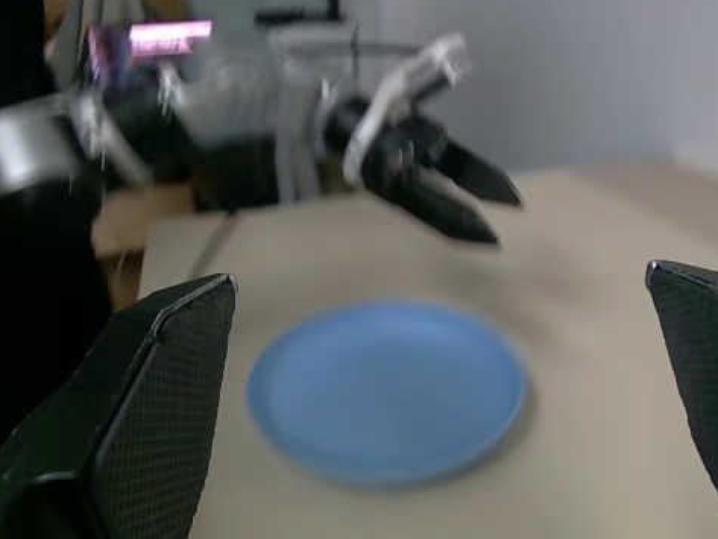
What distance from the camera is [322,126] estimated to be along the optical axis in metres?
0.44

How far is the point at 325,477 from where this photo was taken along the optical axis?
0.36 metres

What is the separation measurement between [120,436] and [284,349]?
15.58 inches

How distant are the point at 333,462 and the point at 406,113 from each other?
0.25 m

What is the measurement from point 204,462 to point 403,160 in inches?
13.62

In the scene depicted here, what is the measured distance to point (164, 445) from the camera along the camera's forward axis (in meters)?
0.07

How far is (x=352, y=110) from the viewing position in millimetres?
431

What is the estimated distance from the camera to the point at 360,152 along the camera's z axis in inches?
16.56

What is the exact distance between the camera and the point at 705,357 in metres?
0.08

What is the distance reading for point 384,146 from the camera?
1.361 feet

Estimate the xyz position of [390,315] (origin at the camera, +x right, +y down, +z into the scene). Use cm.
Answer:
(2.7, 3.7, 48.9)

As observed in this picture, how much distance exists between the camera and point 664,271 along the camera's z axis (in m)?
0.10

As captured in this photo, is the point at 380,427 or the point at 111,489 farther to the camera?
the point at 380,427

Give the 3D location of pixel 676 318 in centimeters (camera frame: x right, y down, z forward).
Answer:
(5.0, 0.8, 9.2)

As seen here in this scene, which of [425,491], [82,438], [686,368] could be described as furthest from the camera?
[425,491]

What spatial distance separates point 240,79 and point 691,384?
385mm

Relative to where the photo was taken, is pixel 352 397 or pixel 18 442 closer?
pixel 18 442

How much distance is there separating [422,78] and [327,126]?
7.7 cm

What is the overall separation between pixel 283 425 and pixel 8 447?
1.111 feet

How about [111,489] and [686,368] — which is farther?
[686,368]

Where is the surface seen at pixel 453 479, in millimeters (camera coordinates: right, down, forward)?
(55, 122, 348)

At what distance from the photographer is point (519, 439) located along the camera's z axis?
37.5 centimetres

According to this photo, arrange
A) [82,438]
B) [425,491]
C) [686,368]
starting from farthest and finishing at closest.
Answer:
1. [425,491]
2. [686,368]
3. [82,438]
